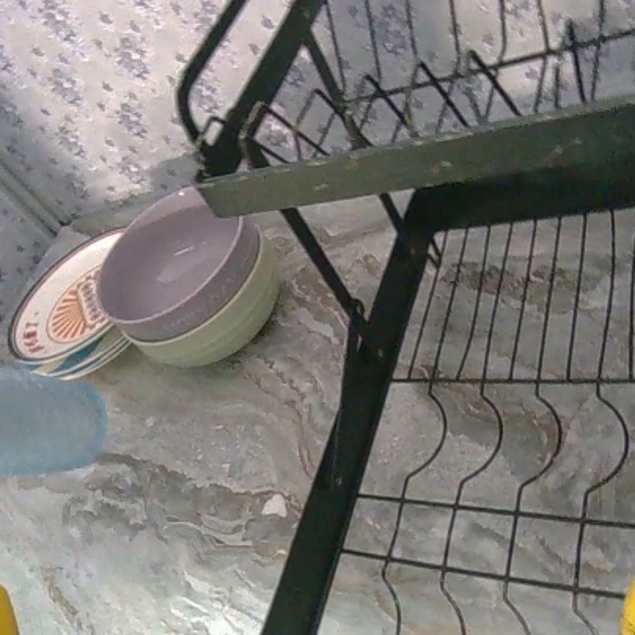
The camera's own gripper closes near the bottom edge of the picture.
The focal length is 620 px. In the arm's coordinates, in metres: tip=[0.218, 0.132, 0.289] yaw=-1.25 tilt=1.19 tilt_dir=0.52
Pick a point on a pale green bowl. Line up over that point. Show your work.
Pale green bowl: at (228, 327)
Spot straight below the gripper: below the picture
Gap right in the picture ≈ -0.181 m
Gap up in the picture ≈ 0.331 m
Picture right, in the arm's axes = (cos(yaw), sin(yaw)) = (cos(-1.25), sin(-1.25)) = (0.315, -0.949)
Picture up, in the arm's axes = (-sin(yaw), cos(yaw)) = (0.949, 0.315)
Move = gap right · picture right + gap up · picture up = -0.181 · (0.315, -0.949) + 0.331 · (0.949, 0.315) = (0.257, 0.276) m
Target = tip + move = (0.218, 0.132) + (0.257, 0.276) = (0.475, 0.408) m
Distance to move = √(0.257² + 0.276²) = 0.377 m
Lined up before moving (within 0.02 m)? 0.377 ≥ 0.02, so no
